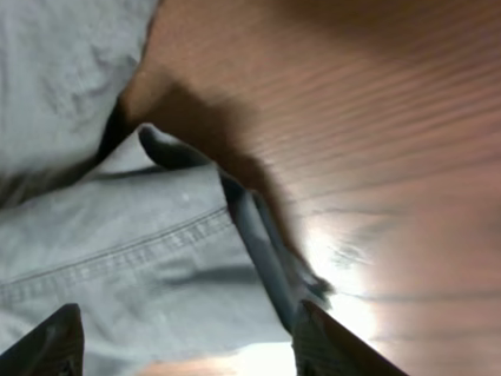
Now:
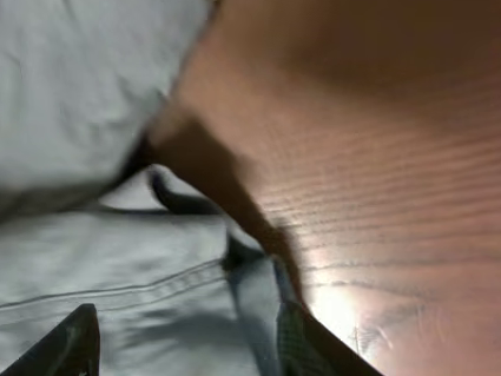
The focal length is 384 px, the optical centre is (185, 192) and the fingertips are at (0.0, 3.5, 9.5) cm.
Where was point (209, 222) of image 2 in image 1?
[202, 171]
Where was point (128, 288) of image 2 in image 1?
[143, 243]
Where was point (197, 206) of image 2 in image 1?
[186, 158]
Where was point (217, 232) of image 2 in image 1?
[212, 180]
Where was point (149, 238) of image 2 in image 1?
[149, 196]
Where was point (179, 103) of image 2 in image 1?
[150, 64]
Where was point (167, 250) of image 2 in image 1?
[169, 204]
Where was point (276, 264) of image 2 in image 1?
[256, 200]
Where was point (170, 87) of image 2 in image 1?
[139, 51]
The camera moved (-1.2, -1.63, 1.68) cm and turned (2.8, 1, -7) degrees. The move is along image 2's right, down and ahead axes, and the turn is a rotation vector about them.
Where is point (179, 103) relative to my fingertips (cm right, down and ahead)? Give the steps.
In image 1: (150, 64)
Lens distortion: small
With the camera's turn undone = (150, 64) rotated by (-2.8, -1, 7) degrees = (158, 81)
Disparity in y = 81 - 103 = -22 px
Pixels from centre = 81 - 192 = -111 px
Depth = (focal length * move down - pixels from centre * move ahead) / disparity = (384 * (-1.63) - (-111) * 1.68) / (-22) = (-625.92 - (-186.48)) / (-22) = -439.44 / (-22) = 20.0 cm
Right of the camera = (x - centre x) * depth / focal length = (179 - 185) * 20.0 / 384 = -0.3 cm
Down from the camera = (y - centre y) * depth / focal length = (103 - 192) * 20.0 / 384 = -4.6 cm
Offset = (right, down, depth) - fingertips = (-0.3, -4.6, 20.0) - (0.0, 3.5, 9.5) = (-0.3, -8.1, 10.5) cm
Would closing now pinch that exact spot? no
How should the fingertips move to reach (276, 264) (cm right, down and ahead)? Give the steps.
In image 1: (256, 200)
Lens distortion: small
With the camera's turn undone = (256, 200) rotated by (-2.8, -1, 7) degrees = (247, 227)
Disparity in y = 227 - 264 = -37 px
Pixels from centre = 227 - 192 = 35 px
Depth = (focal length * move down - pixels from centre * move ahead) / disparity = (384 * (-1.63) - 35 * 1.68) / (-37) = (-625.92 - 58.8) / (-37) = -684.72 / (-37) = 18.5 cm
Right of the camera = (x - centre x) * depth / focal length = (276 - 185) * 18.5 / 384 = 4.4 cm
Down from the camera = (y - centre y) * depth / focal length = (264 - 192) * 18.5 / 384 = 3.5 cm
Offset = (right, down, depth) - fingertips = (4.4, 3.5, 18.5) - (0.0, 3.5, 9.5) = (4.4, 0.0, 9.0) cm
Would closing now pinch that exact spot? no
